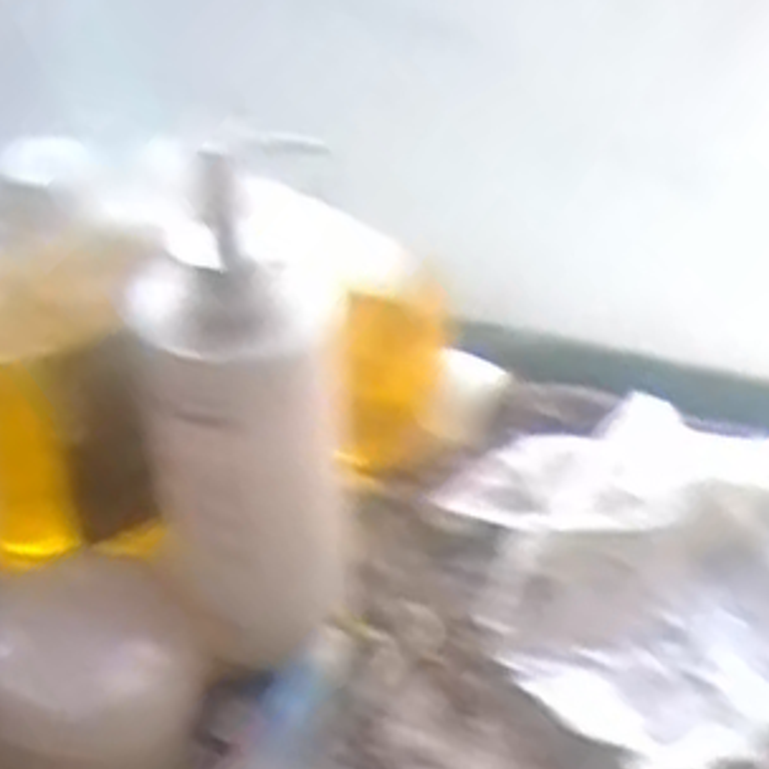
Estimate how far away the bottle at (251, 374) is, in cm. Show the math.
Edges: (215, 145), (254, 669)
True size ~ 15.4 cm
Size in the image = sqrt((254 - 215)**2 + (669 - 145)**2) = 525 px
Focal length ~ 1540 px
Distance = focal length * true size / size in the image = 1540 * 15.4 / 525 = 45.2 cm
